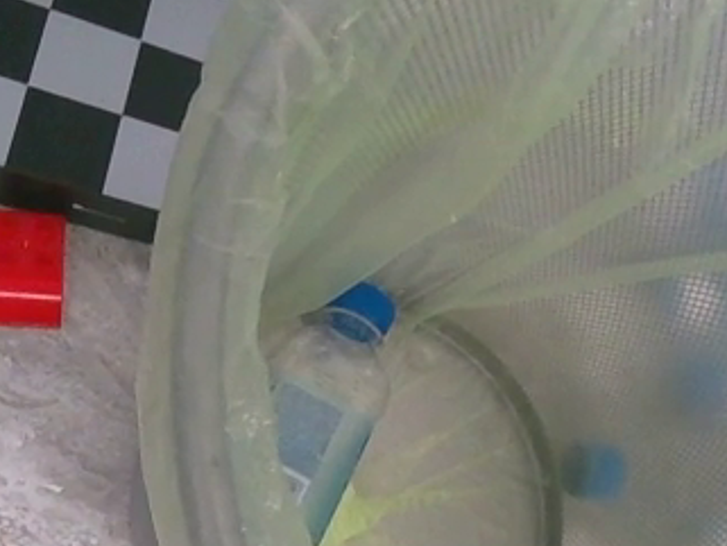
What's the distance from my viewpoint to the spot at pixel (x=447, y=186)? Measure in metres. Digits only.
0.312
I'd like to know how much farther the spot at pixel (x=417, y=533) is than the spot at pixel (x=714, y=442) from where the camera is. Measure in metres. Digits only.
0.080
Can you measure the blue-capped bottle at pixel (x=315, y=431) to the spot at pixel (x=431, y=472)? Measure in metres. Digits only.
0.098
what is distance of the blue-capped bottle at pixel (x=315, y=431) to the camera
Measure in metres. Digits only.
0.375
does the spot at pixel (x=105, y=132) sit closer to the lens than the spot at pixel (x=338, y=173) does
No.
